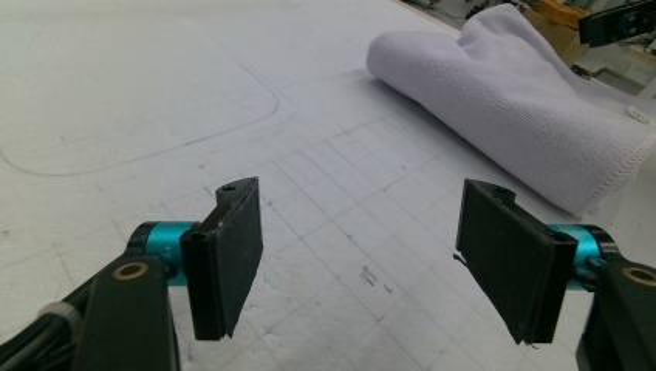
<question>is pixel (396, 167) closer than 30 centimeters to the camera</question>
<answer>Yep.</answer>
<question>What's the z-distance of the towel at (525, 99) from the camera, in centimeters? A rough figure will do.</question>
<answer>Approximately 21 centimeters.</answer>
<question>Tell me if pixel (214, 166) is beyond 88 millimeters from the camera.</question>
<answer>Yep.</answer>
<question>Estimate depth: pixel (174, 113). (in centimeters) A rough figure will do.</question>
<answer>Approximately 19 centimeters.</answer>
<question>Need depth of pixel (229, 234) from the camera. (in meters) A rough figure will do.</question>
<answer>Approximately 0.07 meters.</answer>
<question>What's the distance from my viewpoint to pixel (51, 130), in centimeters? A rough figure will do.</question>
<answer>Approximately 16 centimeters.</answer>
